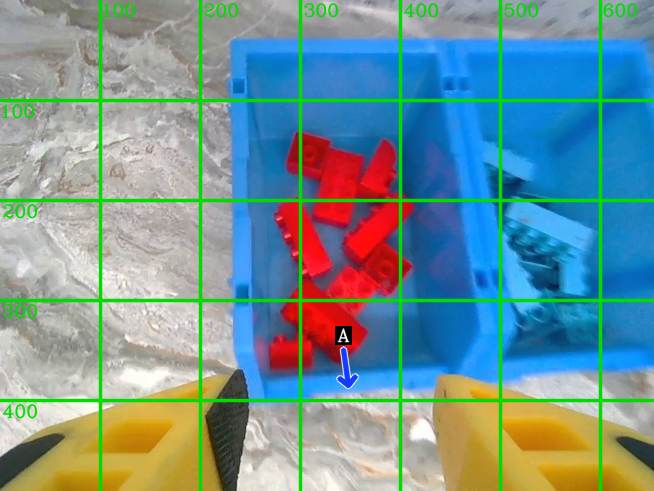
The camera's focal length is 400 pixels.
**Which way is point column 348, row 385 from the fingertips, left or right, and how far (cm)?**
Around 0.8 centimeters to the right.

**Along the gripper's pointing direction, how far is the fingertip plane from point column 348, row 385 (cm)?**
That'd be 13.6 centimeters.

